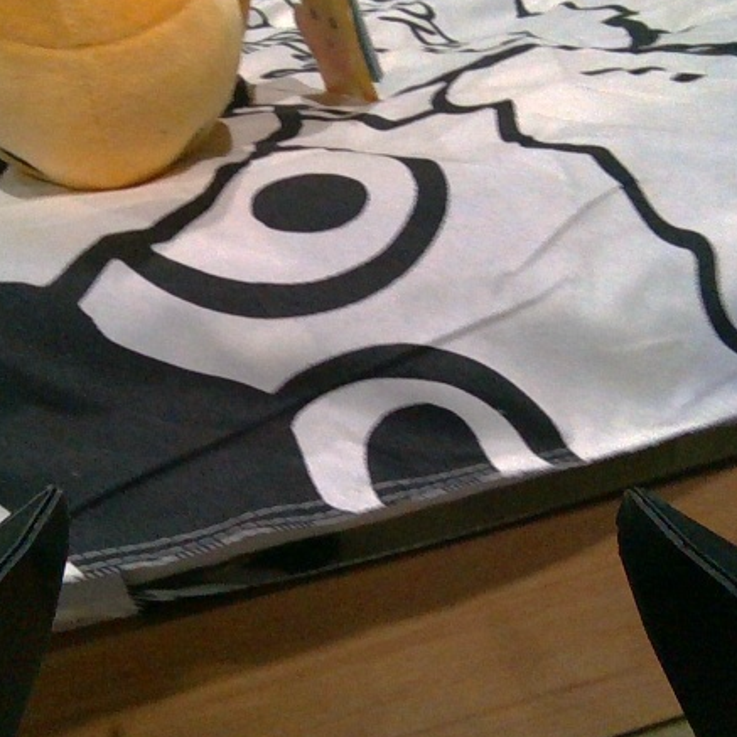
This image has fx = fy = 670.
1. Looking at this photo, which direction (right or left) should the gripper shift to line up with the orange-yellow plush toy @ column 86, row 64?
Left
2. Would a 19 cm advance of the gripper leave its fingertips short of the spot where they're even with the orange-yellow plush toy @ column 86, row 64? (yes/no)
No
